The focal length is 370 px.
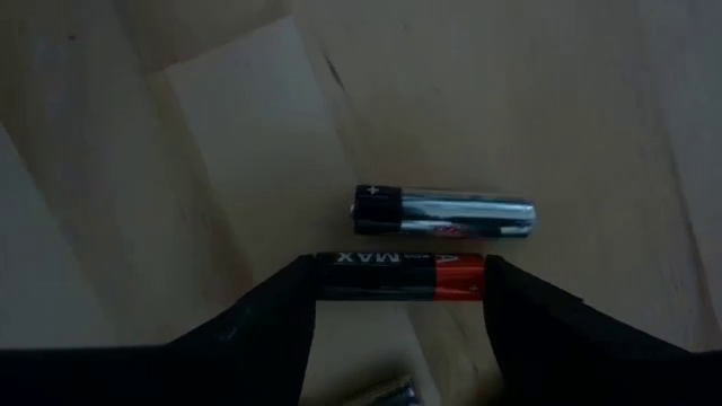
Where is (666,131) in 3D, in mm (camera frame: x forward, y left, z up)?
(105, -87, 21)

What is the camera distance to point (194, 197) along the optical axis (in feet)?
0.36

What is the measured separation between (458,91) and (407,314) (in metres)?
0.07

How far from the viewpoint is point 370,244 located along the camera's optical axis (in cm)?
11.2

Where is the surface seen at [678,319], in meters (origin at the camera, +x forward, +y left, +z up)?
(0.115, -0.100, -0.036)

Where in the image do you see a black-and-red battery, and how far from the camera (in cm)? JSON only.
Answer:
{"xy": [401, 277], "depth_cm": 10.1}

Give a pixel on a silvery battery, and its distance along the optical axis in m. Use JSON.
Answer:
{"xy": [446, 212], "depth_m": 0.098}

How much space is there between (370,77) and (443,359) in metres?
0.09

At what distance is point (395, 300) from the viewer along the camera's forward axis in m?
0.10

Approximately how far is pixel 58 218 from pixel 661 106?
0.18 meters

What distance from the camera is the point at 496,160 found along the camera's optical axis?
10.7cm

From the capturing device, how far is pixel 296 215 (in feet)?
0.36

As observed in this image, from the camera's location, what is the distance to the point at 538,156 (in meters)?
0.11

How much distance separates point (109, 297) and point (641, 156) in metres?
0.17

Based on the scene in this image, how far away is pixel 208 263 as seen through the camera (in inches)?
4.50

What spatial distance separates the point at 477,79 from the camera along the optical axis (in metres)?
0.10
